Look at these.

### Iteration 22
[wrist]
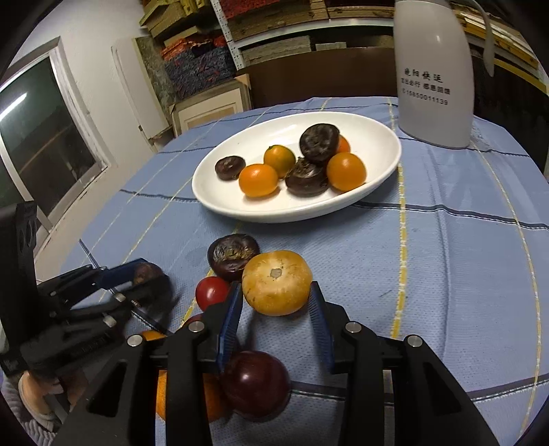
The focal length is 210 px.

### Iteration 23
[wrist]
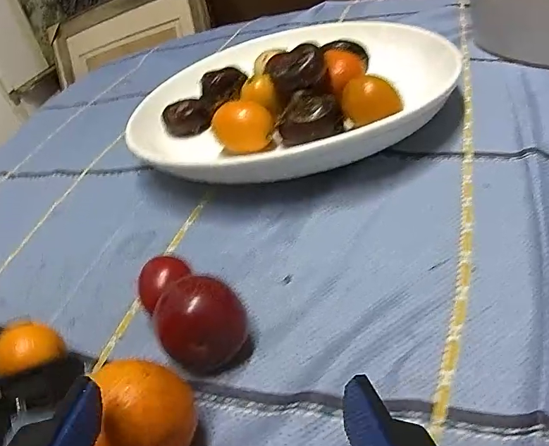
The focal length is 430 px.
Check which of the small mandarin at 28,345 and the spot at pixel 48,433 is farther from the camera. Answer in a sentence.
When the small mandarin at 28,345 and the spot at pixel 48,433 are compared by camera distance, the farther is the small mandarin at 28,345.
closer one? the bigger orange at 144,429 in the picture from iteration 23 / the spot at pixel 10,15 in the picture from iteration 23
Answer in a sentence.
When the bigger orange at 144,429 in the picture from iteration 23 and the spot at pixel 10,15 in the picture from iteration 23 are compared by distance to the camera, the closer is the bigger orange at 144,429 in the picture from iteration 23.
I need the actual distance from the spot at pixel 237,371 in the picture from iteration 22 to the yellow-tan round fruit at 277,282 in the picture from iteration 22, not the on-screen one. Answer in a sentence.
The actual distance between the spot at pixel 237,371 in the picture from iteration 22 and the yellow-tan round fruit at 277,282 in the picture from iteration 22 is close to 0.052 metres.
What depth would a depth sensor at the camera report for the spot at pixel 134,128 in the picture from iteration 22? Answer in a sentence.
The distance from the camera to the spot at pixel 134,128 in the picture from iteration 22 is 1.024 metres.
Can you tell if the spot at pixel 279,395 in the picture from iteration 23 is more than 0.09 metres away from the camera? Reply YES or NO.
YES.
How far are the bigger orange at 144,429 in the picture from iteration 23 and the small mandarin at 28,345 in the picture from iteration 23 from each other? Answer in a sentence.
A string stretched from the bigger orange at 144,429 in the picture from iteration 23 to the small mandarin at 28,345 in the picture from iteration 23 would measure 0.081 metres.
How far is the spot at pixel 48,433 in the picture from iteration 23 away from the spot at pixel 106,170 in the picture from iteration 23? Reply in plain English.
Straight-line distance, the spot at pixel 48,433 in the picture from iteration 23 to the spot at pixel 106,170 in the picture from iteration 23: 0.306 metres.
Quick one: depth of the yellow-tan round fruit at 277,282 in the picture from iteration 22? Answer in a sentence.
From where the picture was taken, the yellow-tan round fruit at 277,282 in the picture from iteration 22 is about 0.112 metres away.
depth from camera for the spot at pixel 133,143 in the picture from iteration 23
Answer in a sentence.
From the lens, the spot at pixel 133,143 in the picture from iteration 23 is about 0.285 metres away.
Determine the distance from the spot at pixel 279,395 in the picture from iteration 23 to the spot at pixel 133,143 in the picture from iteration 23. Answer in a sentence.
From the spot at pixel 279,395 in the picture from iteration 23 to the spot at pixel 133,143 in the picture from iteration 23 it is 0.203 metres.
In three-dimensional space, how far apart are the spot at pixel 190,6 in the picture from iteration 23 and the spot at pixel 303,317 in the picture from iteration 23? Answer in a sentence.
The segment joining the spot at pixel 190,6 in the picture from iteration 23 and the spot at pixel 303,317 in the picture from iteration 23 has a length of 1.189 metres.
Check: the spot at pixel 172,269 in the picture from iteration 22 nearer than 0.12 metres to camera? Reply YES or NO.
NO.
